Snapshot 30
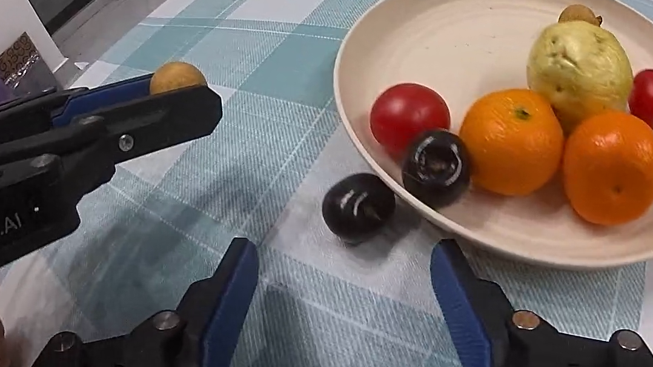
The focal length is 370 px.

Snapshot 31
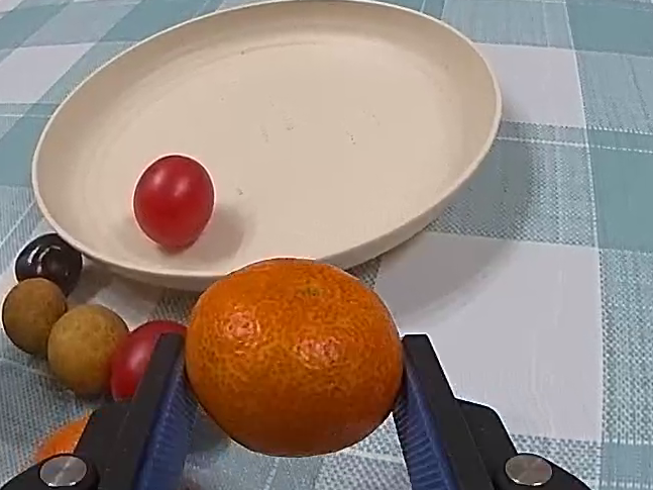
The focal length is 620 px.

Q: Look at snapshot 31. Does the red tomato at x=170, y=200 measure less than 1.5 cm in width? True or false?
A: false
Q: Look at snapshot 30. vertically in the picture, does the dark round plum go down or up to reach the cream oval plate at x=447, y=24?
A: up
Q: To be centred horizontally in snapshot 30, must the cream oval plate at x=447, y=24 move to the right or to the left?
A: left
